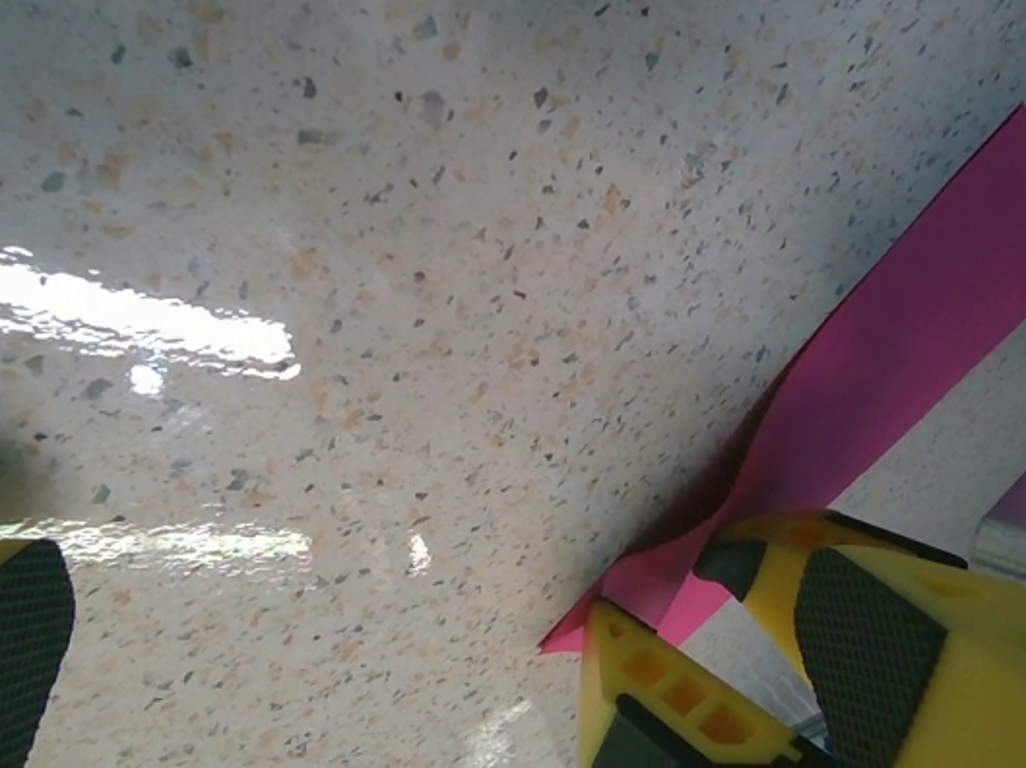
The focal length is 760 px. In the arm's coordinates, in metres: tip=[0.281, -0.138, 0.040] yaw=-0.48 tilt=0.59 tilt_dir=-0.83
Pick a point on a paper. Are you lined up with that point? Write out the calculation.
Paper: at (906, 342)
Going straight down, the gripper lands at: (320, 417)
Error right in the image: about 0.186 m
Error up in the image: about -0.067 m, after correcting for the viewing angle (in raw pixels, the point is above the landing spot)
Image right, in the arm's axes = (cos(yaw), sin(yaw)) = (cos(-0.48), sin(-0.48)) = (0.887, -0.462)
Image up, in the arm's axes = (-sin(yaw), cos(yaw)) = (0.462, 0.887)
Move = error right * image right + error up * image up = 0.186 * (0.887, -0.462) + (-0.067) * (0.462, 0.887) = (0.134, -0.145) m
New position = tip + move = (0.281, -0.138) + (0.134, -0.145) = (0.415, -0.283) m
Length of the move = sqrt(0.134^2 + (-0.145)^2) = 0.197 m
Lined up (within 0.02 m)? 0.197 >= 0.02, so no
